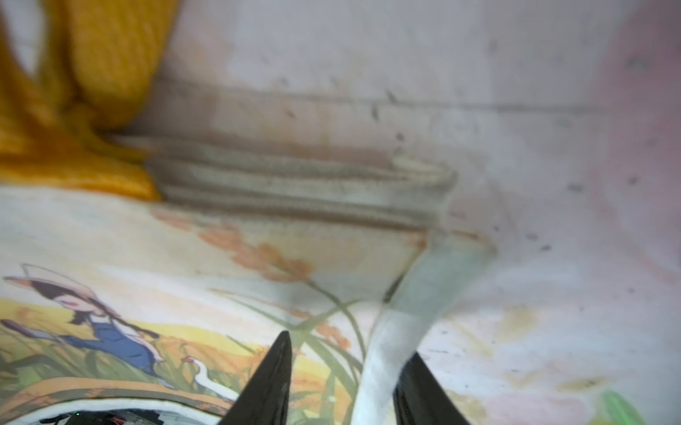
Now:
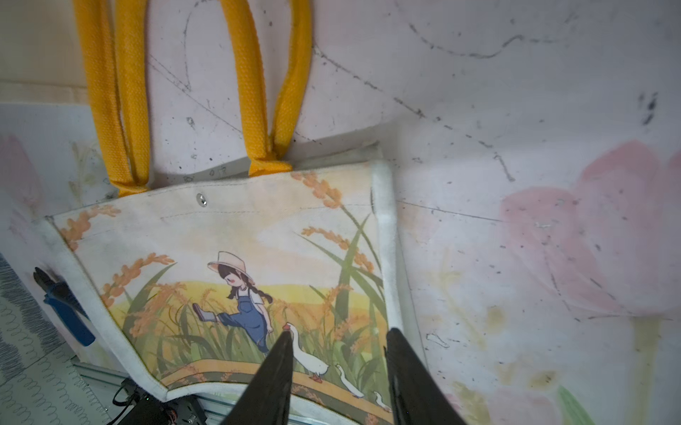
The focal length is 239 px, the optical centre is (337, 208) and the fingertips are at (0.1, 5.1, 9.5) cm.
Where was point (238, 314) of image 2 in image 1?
[98, 341]
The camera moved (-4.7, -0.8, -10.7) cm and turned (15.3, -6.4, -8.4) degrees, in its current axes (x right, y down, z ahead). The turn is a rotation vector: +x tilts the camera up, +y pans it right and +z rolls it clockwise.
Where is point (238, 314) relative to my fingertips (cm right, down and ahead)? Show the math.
Match in image 1: (98, 341)
Lens distortion: small
With the camera's turn undone = (98, 341) rotated by (-15.3, 6.4, 8.4) degrees = (89, 378)
Disparity in x = 89 − 238 = -149 px
Pixels from centre = 89 − 337 = -248 px
Depth = (focal length × move right − pixels from centre × move ahead) / disparity = (239 × (-4.7) − (-248) × (-10.7)) / (-149) = (-1123.3 − 2653.6) / (-149) = -3776.9 / (-149) = 25.3 cm
Right of the camera ≈ -10.4 cm
Down from the camera ≈ 10.5 cm
Offset = (right, down, depth) − fingertips = (-10.4, 10.5, 25.3) − (0.1, 5.1, 9.5) = (-10.5, 5.4, 15.8) cm
Between the fingers? no
